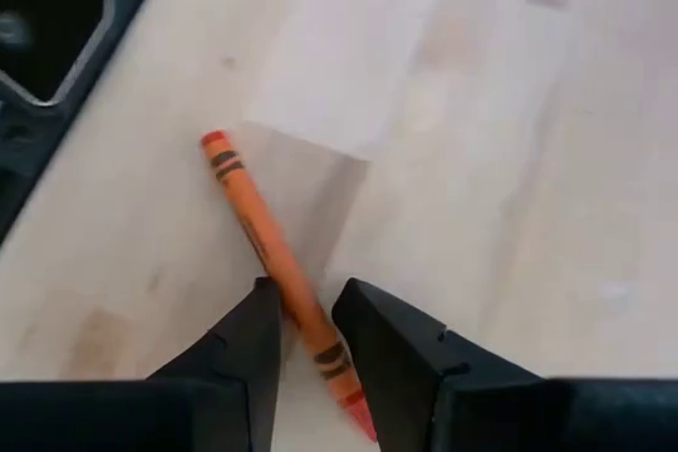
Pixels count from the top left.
whats the distance to the crayon from the gripper fingers
Round it. Reply in plain English.
Answer: It's 0.03 m.
